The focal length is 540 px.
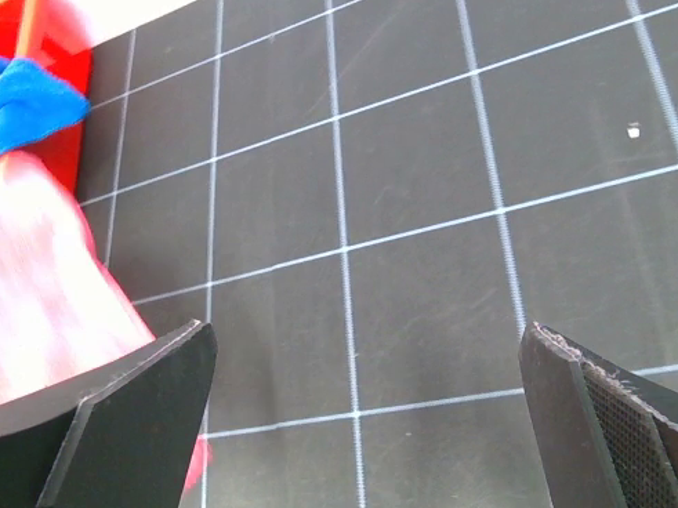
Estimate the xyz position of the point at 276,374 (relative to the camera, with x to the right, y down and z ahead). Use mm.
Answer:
(-40, 78, 351)

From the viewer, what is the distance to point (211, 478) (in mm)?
344

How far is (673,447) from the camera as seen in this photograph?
0.238 ft

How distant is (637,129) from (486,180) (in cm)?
9.0

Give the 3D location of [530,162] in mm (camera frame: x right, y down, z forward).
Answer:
(118, -56, 327)

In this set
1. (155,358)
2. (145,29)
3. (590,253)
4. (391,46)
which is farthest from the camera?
(145,29)

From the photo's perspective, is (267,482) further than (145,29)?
No

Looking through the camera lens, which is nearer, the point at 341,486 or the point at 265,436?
the point at 341,486

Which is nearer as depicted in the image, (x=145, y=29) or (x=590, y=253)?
(x=590, y=253)

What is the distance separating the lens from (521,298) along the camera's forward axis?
0.983 feet

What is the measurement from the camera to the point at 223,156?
0.444m

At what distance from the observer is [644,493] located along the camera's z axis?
7.9cm

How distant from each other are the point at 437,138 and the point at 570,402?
27.5 cm

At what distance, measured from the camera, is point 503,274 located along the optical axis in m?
0.309

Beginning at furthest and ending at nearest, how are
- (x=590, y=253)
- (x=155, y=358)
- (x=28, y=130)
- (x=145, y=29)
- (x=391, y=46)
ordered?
(x=145, y=29) > (x=28, y=130) > (x=391, y=46) > (x=590, y=253) > (x=155, y=358)

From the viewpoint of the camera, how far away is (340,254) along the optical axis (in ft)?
1.189

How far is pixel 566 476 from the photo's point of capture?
0.365 feet

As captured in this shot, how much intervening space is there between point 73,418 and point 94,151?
48.8 centimetres

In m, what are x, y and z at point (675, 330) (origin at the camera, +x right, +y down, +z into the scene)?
(0.170, 0.039, 0.260)

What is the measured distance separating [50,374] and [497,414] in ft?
0.722

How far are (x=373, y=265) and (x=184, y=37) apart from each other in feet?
1.048

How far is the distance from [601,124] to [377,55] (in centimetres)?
17.5

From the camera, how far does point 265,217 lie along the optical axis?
40.2 cm
